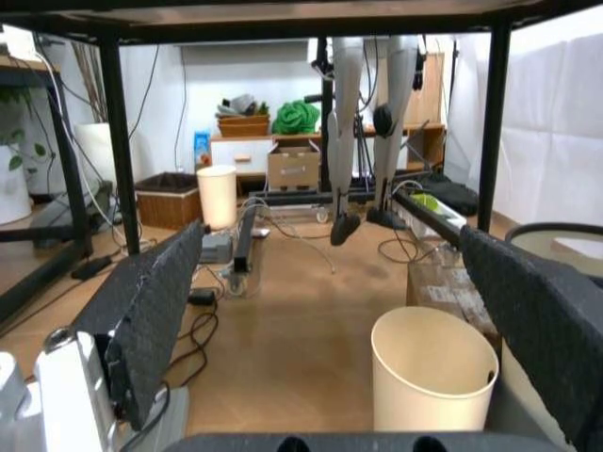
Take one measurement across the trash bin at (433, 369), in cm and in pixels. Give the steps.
Real size ≈ 22.5 cm
Opposite edges: (373, 369), (497, 369)
Apparent size = 497 - 373 = 124 px
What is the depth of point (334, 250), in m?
1.661
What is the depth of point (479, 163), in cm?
202.8
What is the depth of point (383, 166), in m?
1.294
